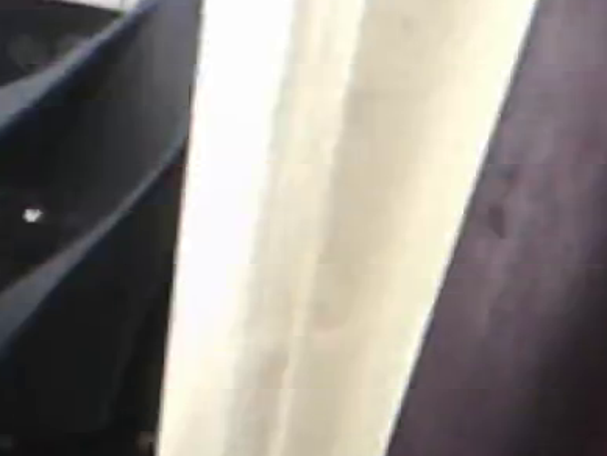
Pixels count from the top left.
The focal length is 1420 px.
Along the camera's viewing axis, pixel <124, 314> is 22.7 cm out.
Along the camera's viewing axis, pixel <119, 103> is 22.9 cm out.
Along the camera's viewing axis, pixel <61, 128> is 23.8 cm out.
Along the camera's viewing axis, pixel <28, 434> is 24.1 cm out.
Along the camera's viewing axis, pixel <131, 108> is 22.6 cm out.
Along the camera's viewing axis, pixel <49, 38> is 31.1 cm out.
